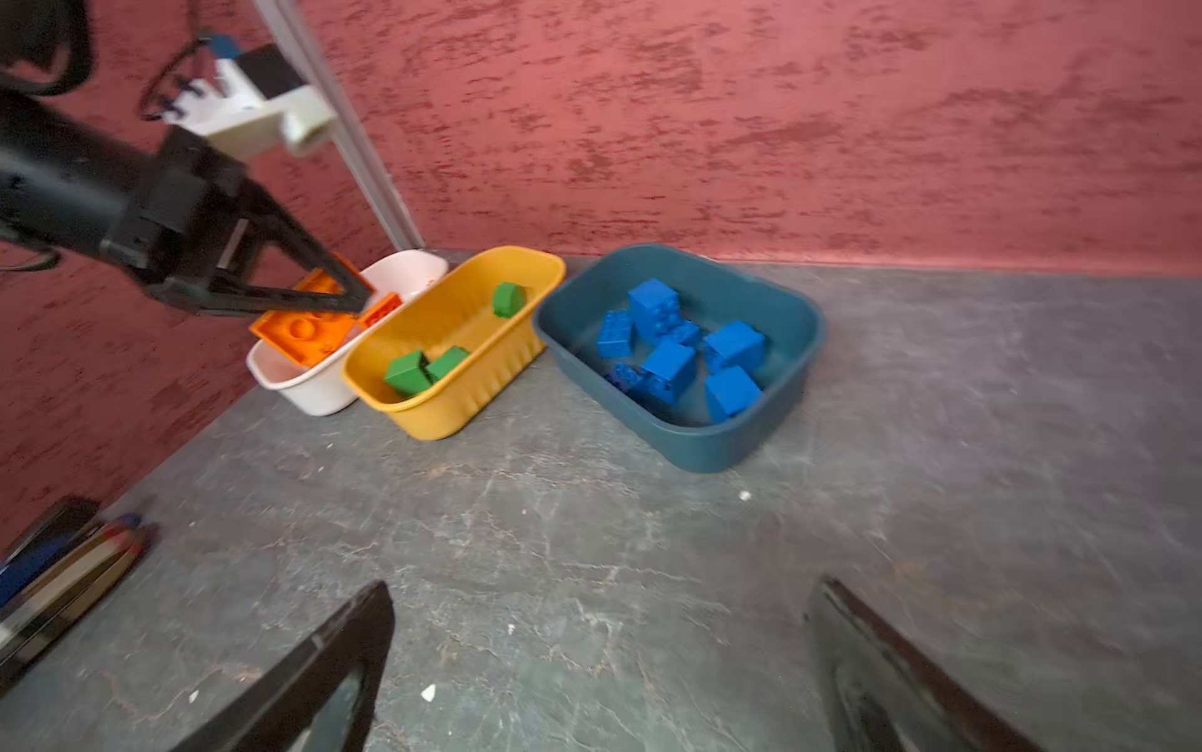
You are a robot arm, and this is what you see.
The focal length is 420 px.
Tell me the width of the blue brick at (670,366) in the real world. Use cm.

~5.2 centimetres

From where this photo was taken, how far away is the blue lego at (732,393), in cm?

~32.6 centimetres

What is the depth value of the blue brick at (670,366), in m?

~0.363 metres

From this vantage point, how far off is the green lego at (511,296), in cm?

~52.9 centimetres

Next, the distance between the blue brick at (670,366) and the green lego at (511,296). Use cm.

~25.0 centimetres

